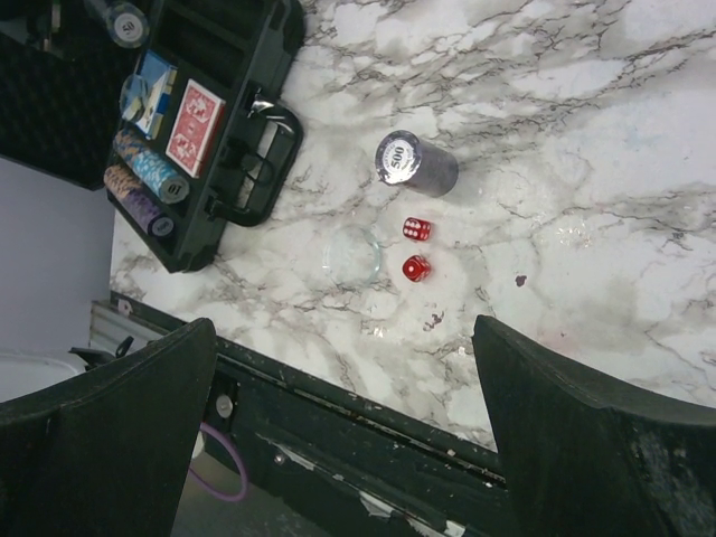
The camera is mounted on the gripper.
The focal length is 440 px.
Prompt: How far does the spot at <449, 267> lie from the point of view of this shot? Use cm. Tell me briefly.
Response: That's 37.3 centimeters.

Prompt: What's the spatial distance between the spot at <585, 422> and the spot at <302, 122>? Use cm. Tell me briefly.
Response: About 44.6 centimeters, straight-line.

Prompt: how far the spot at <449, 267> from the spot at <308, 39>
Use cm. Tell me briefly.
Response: Around 29.0 centimeters.

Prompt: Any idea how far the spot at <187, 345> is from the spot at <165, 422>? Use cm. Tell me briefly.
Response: Looks like 2.3 centimeters.

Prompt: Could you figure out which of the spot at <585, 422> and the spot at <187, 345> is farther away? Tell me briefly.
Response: The spot at <187, 345> lies farther out.

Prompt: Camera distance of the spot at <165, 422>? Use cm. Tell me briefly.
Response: Close to 11.0 centimeters.

